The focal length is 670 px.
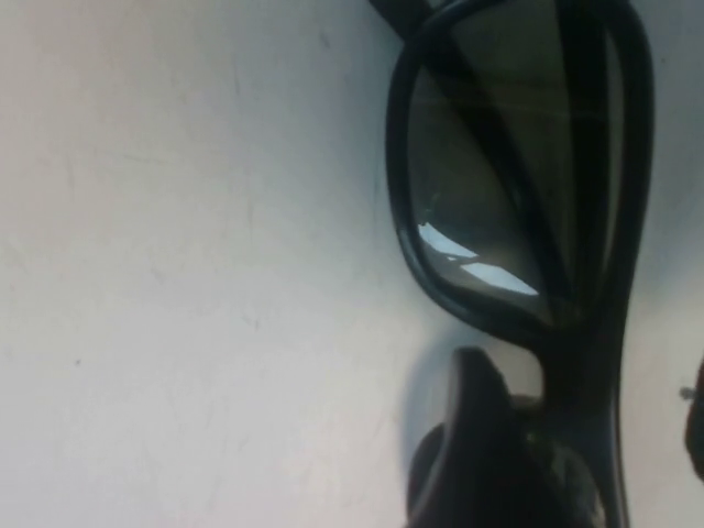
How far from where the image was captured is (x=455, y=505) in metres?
0.066

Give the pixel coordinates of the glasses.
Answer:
(507, 165)

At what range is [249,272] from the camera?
0.134 meters

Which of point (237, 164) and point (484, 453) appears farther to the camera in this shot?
point (237, 164)

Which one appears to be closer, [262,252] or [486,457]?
[486,457]

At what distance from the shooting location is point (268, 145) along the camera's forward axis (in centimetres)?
12.8

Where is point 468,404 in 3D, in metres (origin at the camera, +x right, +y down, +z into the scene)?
(0.016, 0.018, 0.093)

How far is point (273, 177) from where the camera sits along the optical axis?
0.425 ft

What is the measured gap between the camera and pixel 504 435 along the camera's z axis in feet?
0.276

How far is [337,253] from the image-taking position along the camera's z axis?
5.24 inches

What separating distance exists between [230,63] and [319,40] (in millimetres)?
17

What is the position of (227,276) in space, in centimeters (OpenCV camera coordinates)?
(-2.5, 0.0, 13.4)

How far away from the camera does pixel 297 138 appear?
0.419 ft

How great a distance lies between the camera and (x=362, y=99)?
125mm

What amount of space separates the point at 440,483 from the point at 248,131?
0.080 m

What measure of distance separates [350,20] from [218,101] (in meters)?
0.029

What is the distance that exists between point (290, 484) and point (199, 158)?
2.84 inches
